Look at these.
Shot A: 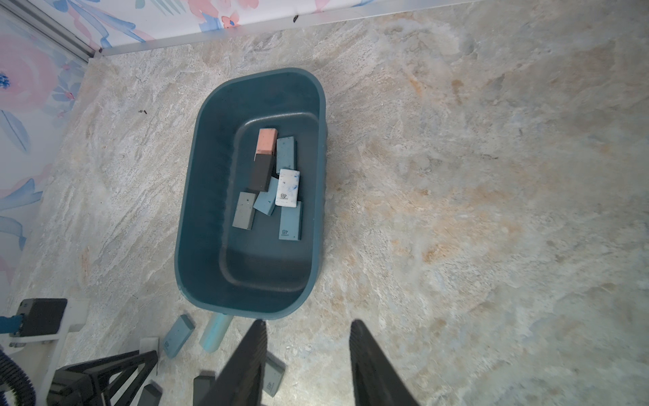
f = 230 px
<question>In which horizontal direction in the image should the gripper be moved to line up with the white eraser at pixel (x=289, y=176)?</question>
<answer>Left</answer>
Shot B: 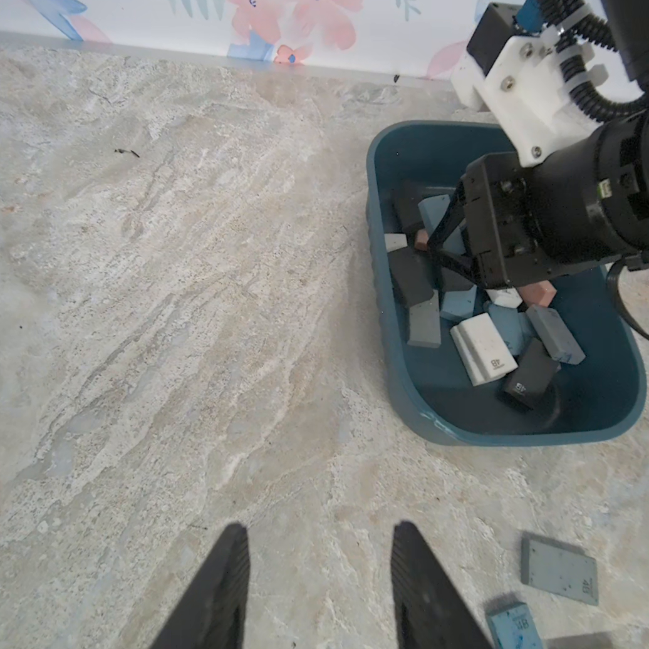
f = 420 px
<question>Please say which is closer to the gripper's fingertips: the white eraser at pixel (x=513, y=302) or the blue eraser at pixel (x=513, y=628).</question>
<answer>The blue eraser</answer>
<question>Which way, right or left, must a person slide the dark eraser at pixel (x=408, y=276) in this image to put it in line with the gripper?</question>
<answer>Left</answer>
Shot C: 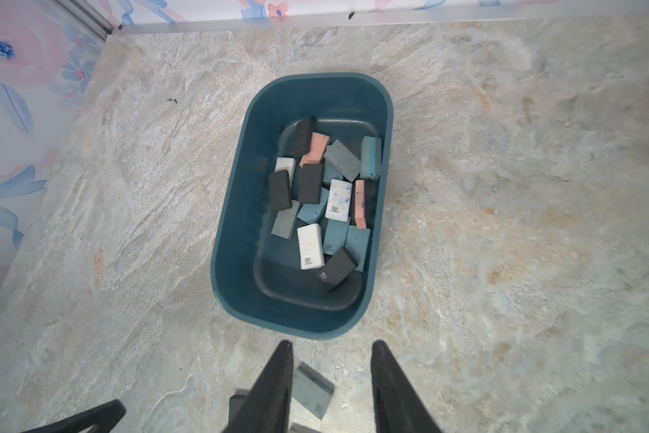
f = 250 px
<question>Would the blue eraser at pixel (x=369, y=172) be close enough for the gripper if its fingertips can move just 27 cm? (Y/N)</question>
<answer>Y</answer>
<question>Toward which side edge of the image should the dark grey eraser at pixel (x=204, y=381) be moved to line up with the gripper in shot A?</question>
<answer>Right</answer>
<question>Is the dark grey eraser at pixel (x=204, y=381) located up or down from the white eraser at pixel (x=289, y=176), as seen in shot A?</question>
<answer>Down</answer>
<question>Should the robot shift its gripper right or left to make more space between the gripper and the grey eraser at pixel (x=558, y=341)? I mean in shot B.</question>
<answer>Left</answer>
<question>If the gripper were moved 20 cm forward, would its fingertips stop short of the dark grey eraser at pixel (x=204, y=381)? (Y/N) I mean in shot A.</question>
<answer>N</answer>
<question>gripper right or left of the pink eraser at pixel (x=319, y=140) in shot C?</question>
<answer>Right</answer>
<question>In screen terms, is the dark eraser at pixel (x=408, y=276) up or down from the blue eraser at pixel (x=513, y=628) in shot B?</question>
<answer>Up</answer>
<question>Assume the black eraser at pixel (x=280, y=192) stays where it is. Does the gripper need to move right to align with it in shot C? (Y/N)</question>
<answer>N</answer>
